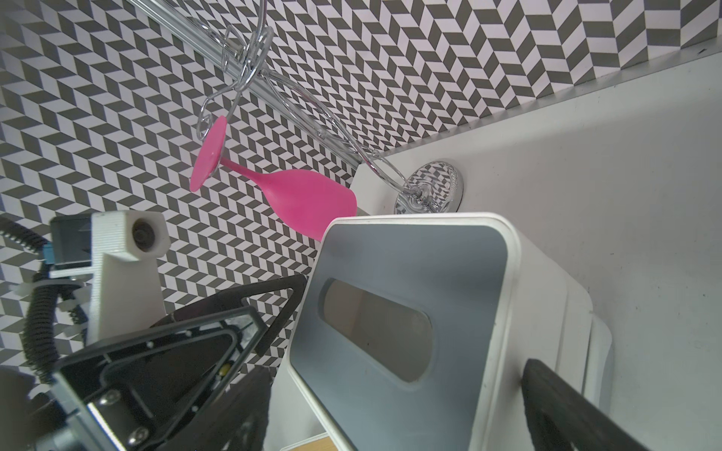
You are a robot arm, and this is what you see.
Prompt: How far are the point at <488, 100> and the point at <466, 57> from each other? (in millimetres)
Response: around 79 millimeters

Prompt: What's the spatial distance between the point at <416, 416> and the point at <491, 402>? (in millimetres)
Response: around 33 millimeters

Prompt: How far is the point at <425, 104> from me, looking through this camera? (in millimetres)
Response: around 483 millimeters

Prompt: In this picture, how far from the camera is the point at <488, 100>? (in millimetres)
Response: around 418 millimeters

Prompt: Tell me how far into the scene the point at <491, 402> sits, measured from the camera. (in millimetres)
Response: around 81 millimeters

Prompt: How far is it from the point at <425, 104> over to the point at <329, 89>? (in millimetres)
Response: around 217 millimeters

